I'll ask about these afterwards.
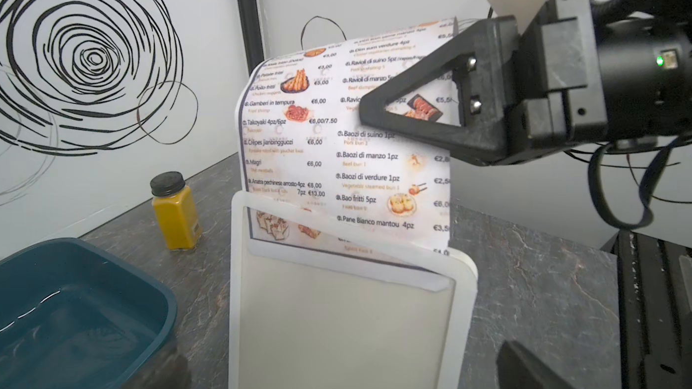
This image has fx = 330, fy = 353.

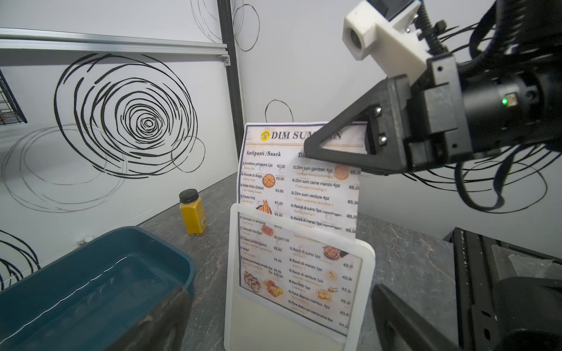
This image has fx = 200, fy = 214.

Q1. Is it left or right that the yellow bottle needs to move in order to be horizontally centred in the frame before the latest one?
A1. right

